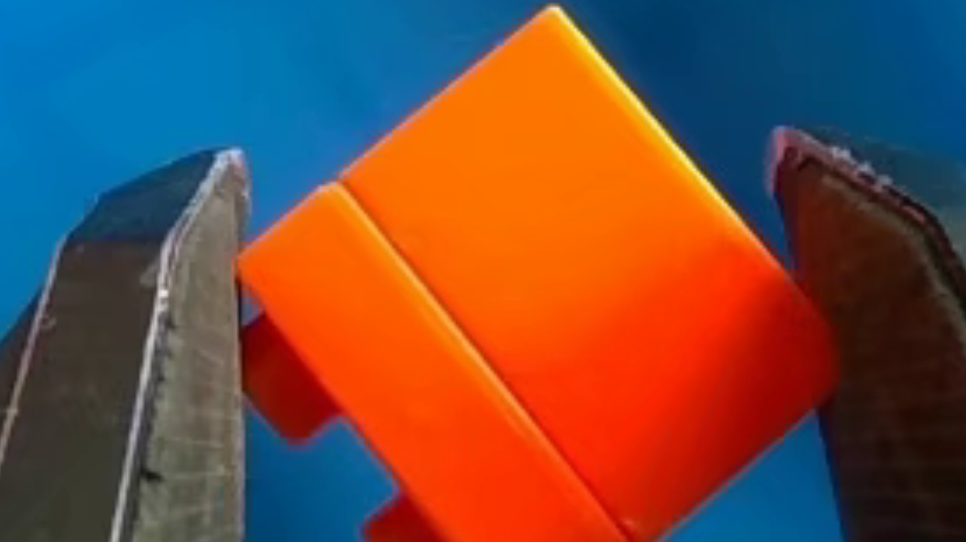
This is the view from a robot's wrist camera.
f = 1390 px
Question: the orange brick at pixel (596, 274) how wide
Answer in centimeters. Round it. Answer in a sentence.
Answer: The breadth of the orange brick at pixel (596, 274) is about 2 cm.

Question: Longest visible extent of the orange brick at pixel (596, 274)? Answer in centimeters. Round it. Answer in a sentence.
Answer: End to end, the orange brick at pixel (596, 274) spans about 3 cm.

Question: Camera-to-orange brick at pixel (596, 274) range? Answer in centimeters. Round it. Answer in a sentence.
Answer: Looking through the camera, the orange brick at pixel (596, 274) is about 9 cm away.

